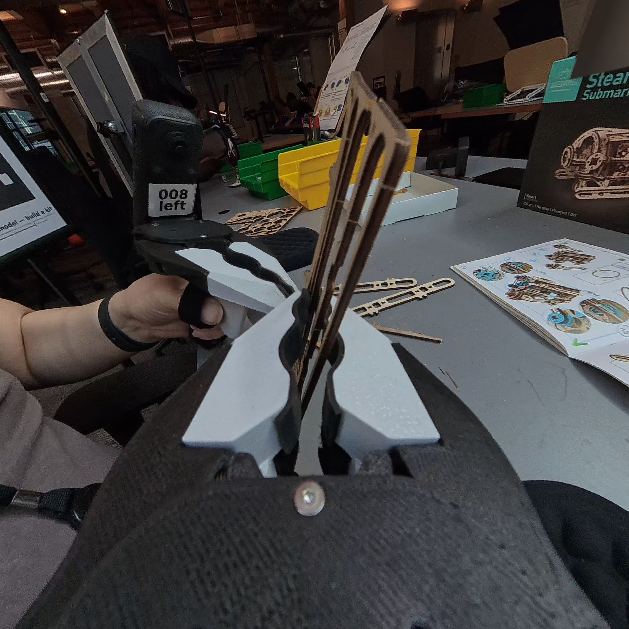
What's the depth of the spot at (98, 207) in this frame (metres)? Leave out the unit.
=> 1.085
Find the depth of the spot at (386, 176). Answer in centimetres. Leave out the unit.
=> 5.4
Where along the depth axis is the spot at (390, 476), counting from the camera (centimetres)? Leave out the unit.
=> 5.7
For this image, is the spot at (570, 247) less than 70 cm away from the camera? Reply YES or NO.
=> YES
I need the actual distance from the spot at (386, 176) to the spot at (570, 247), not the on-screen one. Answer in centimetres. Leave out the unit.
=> 37.4
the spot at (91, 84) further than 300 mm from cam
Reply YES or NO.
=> YES
